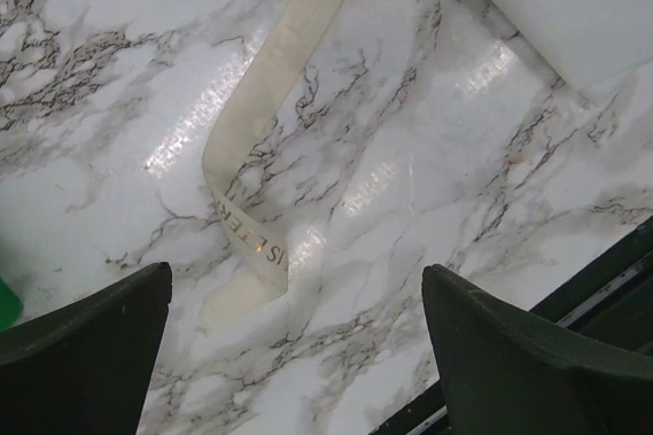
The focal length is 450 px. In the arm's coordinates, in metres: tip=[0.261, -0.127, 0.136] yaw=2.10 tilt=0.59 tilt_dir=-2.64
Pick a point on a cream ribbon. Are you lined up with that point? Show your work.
Cream ribbon: at (258, 96)
Going straight down, the gripper lands at: (299, 189)
Offset right in the picture ≈ -0.023 m
Offset up in the picture ≈ 0.054 m
Picture right, in the arm's axes = (cos(yaw), sin(yaw)) = (cos(2.10), sin(2.10)) = (-0.505, 0.863)
Picture up, in the arm's axes = (-sin(yaw), cos(yaw)) = (-0.863, -0.505)
Move = offset right × picture right + offset up × picture up = -0.023 × (-0.505, 0.863) + 0.054 × (-0.863, -0.505) = (-0.035, -0.047) m
Goal = tip + move = (0.261, -0.127) + (-0.035, -0.047) = (0.226, -0.174) m
Distance to move = √((-0.035)² + (-0.047)²) = 0.059 m
Lined up (within 0.02 m)? 0.059 ≥ 0.02, so no
